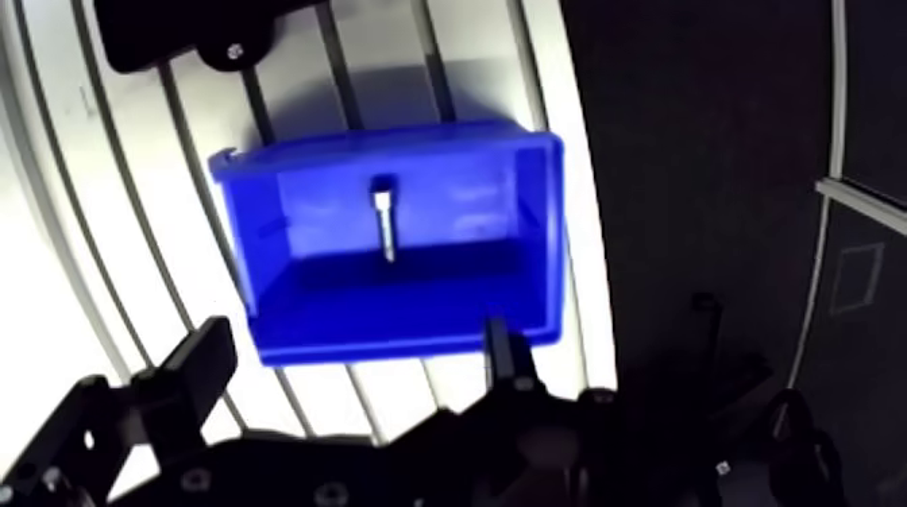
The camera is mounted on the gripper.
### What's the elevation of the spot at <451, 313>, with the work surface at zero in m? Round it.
approx. 0.05 metres

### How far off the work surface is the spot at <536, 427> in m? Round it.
approx. 0.20 metres

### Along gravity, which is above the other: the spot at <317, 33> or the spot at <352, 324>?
the spot at <352, 324>

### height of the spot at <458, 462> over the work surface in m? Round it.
approx. 0.21 metres

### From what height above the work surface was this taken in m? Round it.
approx. 0.28 metres

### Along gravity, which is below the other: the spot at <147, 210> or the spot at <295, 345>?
the spot at <147, 210>

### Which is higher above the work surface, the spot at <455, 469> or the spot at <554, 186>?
the spot at <455, 469>

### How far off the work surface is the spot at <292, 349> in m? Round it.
approx. 0.07 metres

